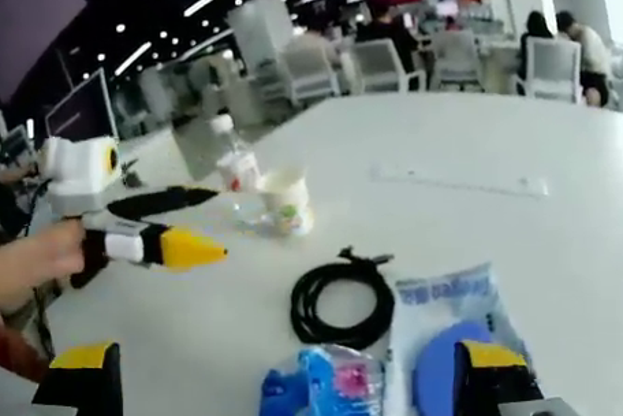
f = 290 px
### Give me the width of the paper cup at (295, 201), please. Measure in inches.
About 2.3 in, judging by the image.

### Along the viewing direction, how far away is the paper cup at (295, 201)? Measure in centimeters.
37.7 cm or so.

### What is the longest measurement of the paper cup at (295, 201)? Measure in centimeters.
Estimated 9.3 cm.

